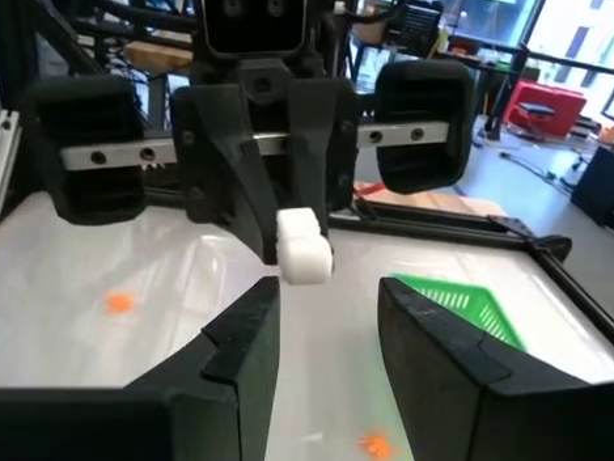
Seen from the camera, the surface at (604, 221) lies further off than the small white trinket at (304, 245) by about 115.3 inches.
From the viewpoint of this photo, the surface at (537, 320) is 20.7 inches away.
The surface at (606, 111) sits 164.7 inches from the camera.
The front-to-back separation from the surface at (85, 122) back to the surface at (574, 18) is 149.8 inches.
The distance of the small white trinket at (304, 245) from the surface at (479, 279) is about 20.5 inches.
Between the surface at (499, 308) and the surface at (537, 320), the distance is 5.4 inches.
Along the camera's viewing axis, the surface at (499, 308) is 16.8 inches out.
